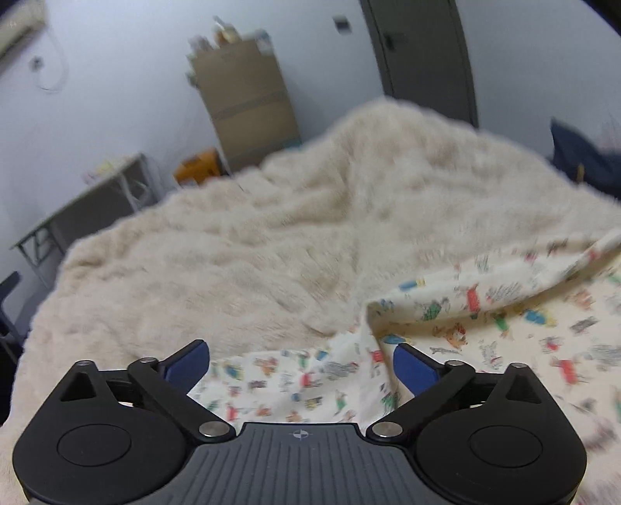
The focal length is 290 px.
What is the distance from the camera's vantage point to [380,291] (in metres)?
0.286

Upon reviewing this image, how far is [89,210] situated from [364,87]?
6.502 ft

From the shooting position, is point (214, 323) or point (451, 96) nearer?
point (214, 323)

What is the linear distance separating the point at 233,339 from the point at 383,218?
0.249 metres

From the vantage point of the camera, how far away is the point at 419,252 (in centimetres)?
28.6

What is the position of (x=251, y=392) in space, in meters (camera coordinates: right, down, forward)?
(-0.051, 0.123, 0.288)

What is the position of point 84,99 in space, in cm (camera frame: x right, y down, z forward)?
(-141.7, -116.0, 125.4)

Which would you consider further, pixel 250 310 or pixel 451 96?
pixel 451 96

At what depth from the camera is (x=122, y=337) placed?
414 mm

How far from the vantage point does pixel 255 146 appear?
133.0 cm

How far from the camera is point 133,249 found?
2.408 ft

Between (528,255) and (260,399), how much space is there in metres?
0.289

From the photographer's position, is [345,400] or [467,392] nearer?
[467,392]

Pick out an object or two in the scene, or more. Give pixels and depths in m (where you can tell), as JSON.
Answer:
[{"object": "fluffy cream blanket", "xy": [271, 241], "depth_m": 0.519}, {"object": "orange box", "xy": [198, 166], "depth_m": 1.378}, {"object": "grey table", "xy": [85, 205], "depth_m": 1.481}, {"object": "dark blue bag", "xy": [582, 159]}]

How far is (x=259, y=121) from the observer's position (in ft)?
4.151

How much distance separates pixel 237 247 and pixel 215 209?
27.5cm

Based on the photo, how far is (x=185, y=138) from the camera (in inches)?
62.64

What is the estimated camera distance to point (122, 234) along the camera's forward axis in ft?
2.681
